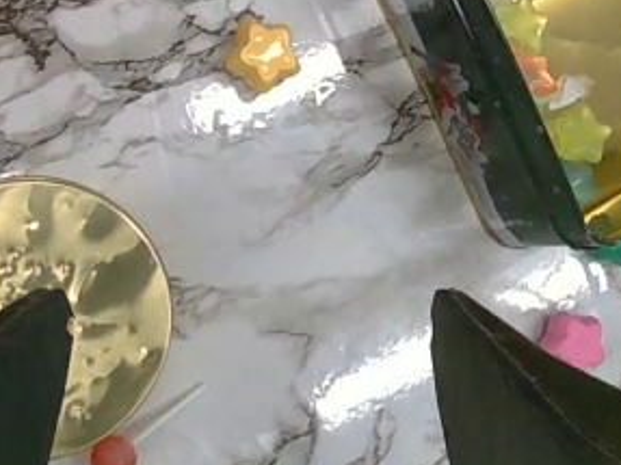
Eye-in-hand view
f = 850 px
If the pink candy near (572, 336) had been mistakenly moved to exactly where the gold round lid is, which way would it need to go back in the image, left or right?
right

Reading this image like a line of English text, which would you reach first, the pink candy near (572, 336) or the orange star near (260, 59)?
the orange star

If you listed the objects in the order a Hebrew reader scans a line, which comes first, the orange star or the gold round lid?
the orange star

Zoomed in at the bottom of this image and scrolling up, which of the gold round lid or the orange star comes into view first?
the gold round lid

